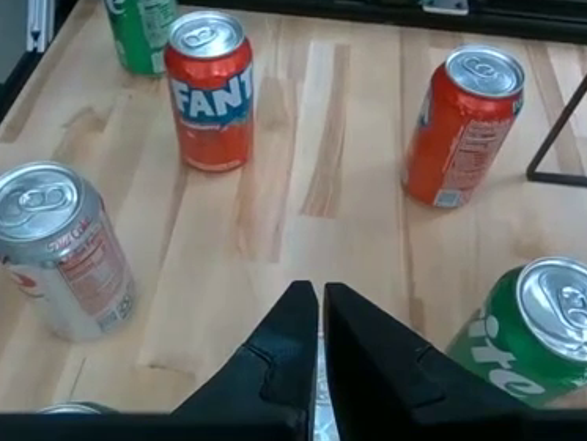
Question: Which direction, right or left, would a robot push the green Sprite can seen at (540,340) to get it to the red can seen at (208,52)?
(A) right (B) left
Answer: B

Question: To reach where the green Sprite can seen at (540,340) sits, must the red can seen at (208,52) move closer to the camera or farther from the camera?
(A) farther (B) closer
Answer: B

Question: Pretend the robot grabs the green Sprite can seen at (540,340) and brings it to the silver can seen at (51,240). Does the gripper carry it left or right in the frame?
(A) left (B) right
Answer: A

Question: Starting from the red can seen at (208,52), which way in the image do you go to reach the green Sprite can seen at (540,340): up or down?
(A) down (B) up
Answer: A

Question: If you start at the silver can seen at (51,240) and move toward the green Sprite can seen at (540,340) in the picture, do you go down or up?
(A) down (B) up
Answer: A

